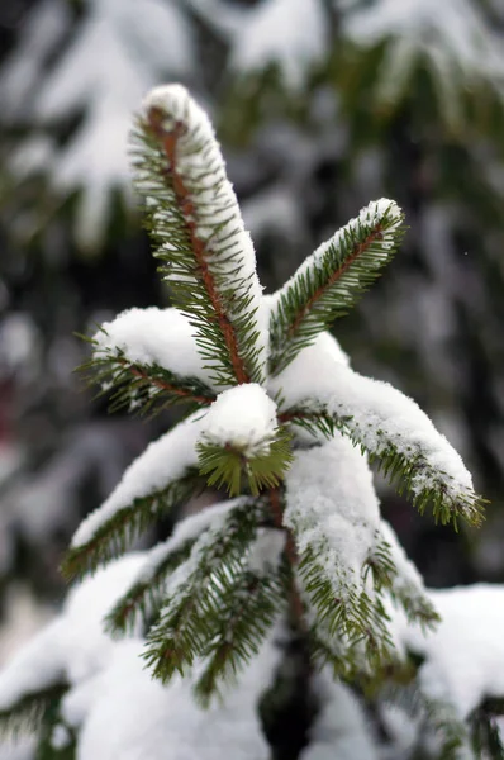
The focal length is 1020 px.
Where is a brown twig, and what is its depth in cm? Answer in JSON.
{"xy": [191, 229], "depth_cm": 44.6}
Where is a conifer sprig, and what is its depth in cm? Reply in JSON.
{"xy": [199, 234], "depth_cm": 44.9}
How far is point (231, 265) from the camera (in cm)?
47.2
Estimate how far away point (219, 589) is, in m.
0.558
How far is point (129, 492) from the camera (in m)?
0.596
